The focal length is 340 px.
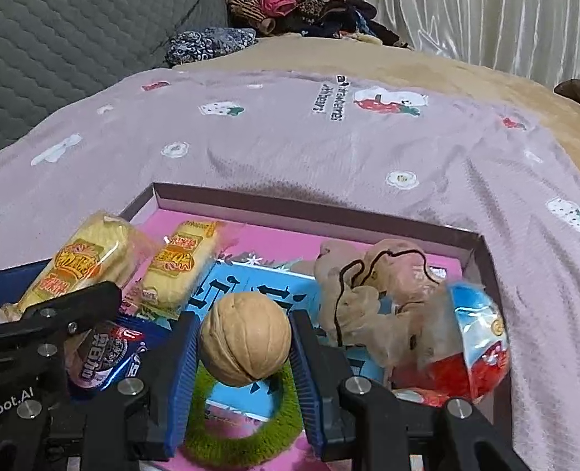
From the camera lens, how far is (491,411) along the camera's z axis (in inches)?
6.31

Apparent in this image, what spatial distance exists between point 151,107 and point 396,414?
591mm

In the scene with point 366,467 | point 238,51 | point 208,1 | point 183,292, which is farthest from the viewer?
point 208,1

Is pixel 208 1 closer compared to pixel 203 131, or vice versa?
pixel 203 131

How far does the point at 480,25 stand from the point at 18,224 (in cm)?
258.1

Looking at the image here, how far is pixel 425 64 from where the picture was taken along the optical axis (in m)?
0.951

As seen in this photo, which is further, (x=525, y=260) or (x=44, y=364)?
(x=525, y=260)

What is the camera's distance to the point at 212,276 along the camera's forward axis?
25.7cm

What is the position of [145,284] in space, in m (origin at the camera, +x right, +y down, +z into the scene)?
(-0.098, 0.034, 0.218)

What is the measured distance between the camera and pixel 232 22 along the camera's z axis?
1.372m

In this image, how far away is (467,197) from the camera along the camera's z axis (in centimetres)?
32.7

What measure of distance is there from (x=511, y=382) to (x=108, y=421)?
201 mm

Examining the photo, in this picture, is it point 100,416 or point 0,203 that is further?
point 0,203

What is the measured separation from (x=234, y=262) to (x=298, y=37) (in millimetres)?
1386

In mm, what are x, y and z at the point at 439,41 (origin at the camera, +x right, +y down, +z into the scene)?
(1025, -1254, 1842)

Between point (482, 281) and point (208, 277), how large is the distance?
0.704 feet

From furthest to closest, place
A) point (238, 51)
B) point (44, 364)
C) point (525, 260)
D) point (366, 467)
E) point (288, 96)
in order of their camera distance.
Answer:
point (238, 51), point (288, 96), point (525, 260), point (44, 364), point (366, 467)

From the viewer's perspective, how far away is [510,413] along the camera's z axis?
0.469 feet

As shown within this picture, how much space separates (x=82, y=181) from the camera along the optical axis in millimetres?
356

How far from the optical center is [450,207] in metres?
0.315

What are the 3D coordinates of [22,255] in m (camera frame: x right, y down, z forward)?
(-0.259, 0.021, 0.259)

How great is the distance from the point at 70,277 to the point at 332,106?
0.491 metres

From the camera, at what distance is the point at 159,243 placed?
0.282 m
